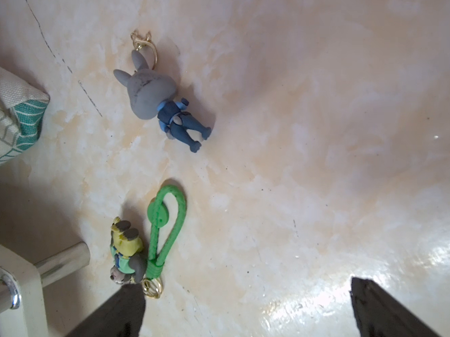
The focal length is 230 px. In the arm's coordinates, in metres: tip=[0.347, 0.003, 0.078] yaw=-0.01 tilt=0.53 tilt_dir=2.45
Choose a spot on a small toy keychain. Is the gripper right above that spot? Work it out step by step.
Small toy keychain: at (150, 86)
Going straight down, the gripper lands at: (289, 236)
Gap right in the image: about -0.087 m
Gap up in the image: about 0.094 m
Image right, in the arm's axes = (cos(yaw), sin(yaw)) = (cos(-0.01), sin(-0.01)) = (1.000, -0.010)
Image up, in the arm's axes = (-sin(yaw), cos(yaw)) = (0.010, 1.000)
Move = gap right * image right + gap up * image up = -0.087 * (1.000, -0.010) + 0.094 * (0.010, 1.000) = (-0.086, 0.095) m
Goal = tip + move = (0.347, 0.003) + (-0.086, 0.095) = (0.261, 0.098) m
Distance to move = sqrt((-0.086)^2 + 0.095^2) = 0.128 m
Lined up (within 0.02 m)? 0.128 >= 0.02, so no
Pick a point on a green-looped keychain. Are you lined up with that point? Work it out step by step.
Green-looped keychain: at (157, 210)
Going straight down, the gripper lands at: (289, 236)
Gap right in the image: about -0.115 m
Gap up in the image: about 0.004 m
Image right, in the arm's axes = (cos(yaw), sin(yaw)) = (cos(-0.01), sin(-0.01)) = (1.000, -0.010)
Image up, in the arm's axes = (-sin(yaw), cos(yaw)) = (0.010, 1.000)
Move = gap right * image right + gap up * image up = -0.115 * (1.000, -0.010) + 0.004 * (0.010, 1.000) = (-0.115, 0.005) m
Goal = tip + move = (0.347, 0.003) + (-0.115, 0.005) = (0.232, 0.008) m
Distance to move = sqrt((-0.115)^2 + 0.005^2) = 0.115 m
Lined up (within 0.02 m)? 0.115 >= 0.02, so no
